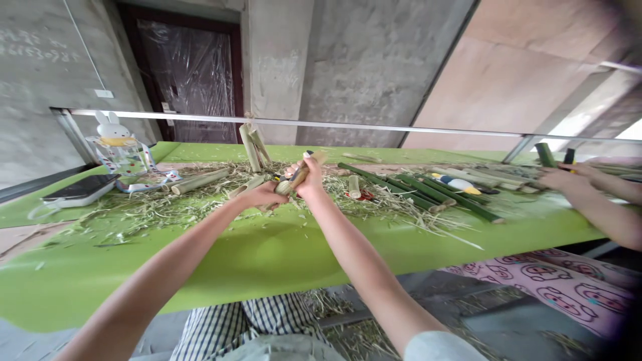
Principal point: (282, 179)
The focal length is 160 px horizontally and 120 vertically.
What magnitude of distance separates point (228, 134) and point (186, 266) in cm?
220.1

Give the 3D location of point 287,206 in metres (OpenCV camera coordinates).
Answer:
(0.013, 0.097, 0.432)

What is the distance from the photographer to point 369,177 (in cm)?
67.7

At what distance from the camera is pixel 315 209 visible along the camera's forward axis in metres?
0.323

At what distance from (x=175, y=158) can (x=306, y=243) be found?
2.810 ft

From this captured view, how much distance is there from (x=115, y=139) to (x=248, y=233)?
57.0cm

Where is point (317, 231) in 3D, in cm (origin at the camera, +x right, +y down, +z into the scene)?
(7.3, 14.5, 33.6)

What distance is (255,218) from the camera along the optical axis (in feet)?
1.226

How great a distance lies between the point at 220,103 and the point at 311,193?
211.4 centimetres

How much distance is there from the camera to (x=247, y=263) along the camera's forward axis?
0.280 meters

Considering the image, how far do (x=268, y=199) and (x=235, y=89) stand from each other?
6.792ft

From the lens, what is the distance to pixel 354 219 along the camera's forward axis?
1.272 feet

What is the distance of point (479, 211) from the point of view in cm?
45.8

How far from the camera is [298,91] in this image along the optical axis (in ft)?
5.312

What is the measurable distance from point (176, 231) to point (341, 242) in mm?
319

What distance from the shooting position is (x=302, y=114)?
7.317 ft

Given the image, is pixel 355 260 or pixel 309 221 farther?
pixel 309 221

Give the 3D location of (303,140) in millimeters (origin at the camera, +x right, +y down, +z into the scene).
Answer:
(318, -799, 2429)

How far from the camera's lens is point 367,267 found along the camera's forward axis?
255 millimetres
